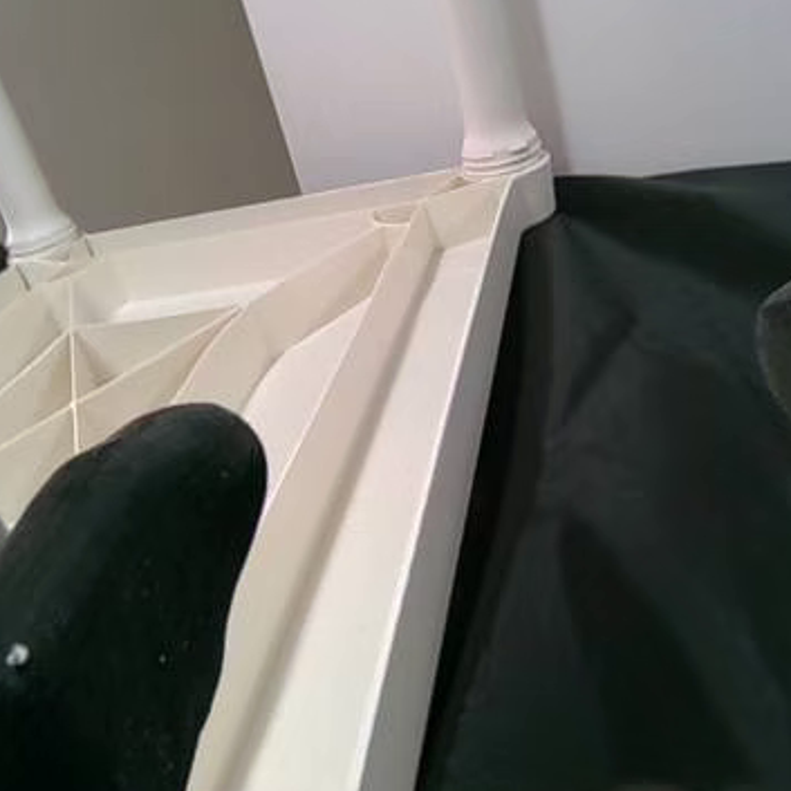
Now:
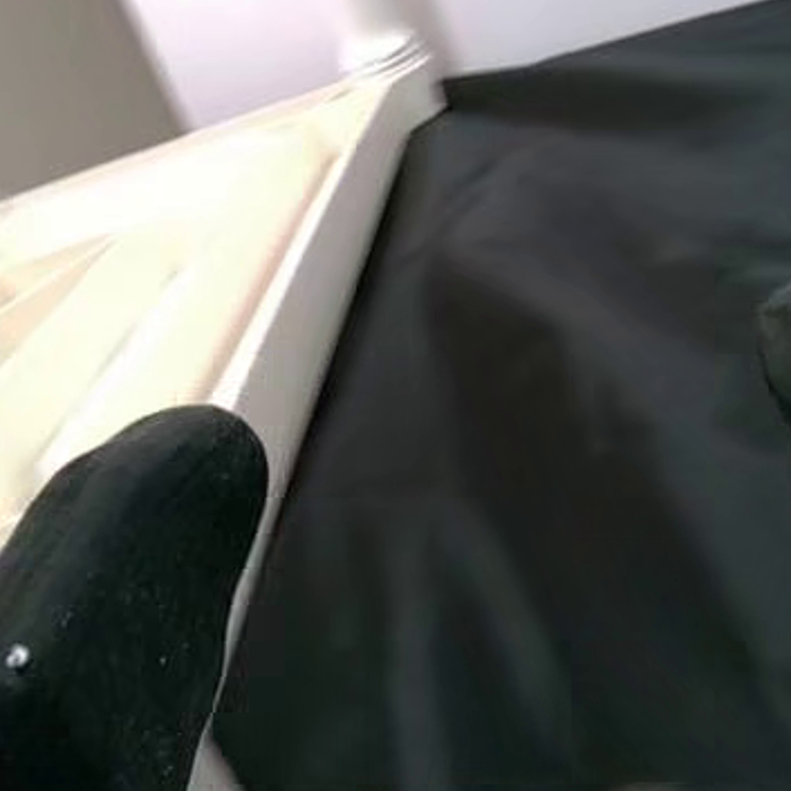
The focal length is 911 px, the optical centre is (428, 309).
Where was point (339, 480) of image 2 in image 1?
[491, 688]
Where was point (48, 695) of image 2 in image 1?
on the gripper
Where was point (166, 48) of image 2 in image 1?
[274, 103]
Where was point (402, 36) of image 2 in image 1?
[524, 135]
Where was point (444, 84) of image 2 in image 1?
[555, 183]
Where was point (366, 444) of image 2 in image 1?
[515, 643]
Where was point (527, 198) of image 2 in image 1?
[665, 351]
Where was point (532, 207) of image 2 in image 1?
[672, 365]
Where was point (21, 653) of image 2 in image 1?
on the gripper
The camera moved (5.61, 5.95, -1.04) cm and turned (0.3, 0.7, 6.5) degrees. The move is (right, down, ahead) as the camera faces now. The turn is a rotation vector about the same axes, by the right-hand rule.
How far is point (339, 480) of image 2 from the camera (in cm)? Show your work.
Same point in image 1: (491, 688)
Lens distortion: small
Corrected for the turn = (491, 688) rotated by (-0.3, -0.7, -6.5) degrees = (523, 684)
Parallax in y = 684 - 480 = 204 px
Pixels from centre = 684 - 309 = 375 px
Depth = (focal length * move down - pixels from centre * move ahead) / parallax = (911 * 5.95 - 375 * (-1.04)) / 204 = (5420.45 - (-390)) / 204 = 5810.45 / 204 = 28.5 cm
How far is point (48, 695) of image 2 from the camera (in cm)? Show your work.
Same point in image 1: it moves with the camera, so can't triangulate
Estimated depth ≈ 6.1 cm
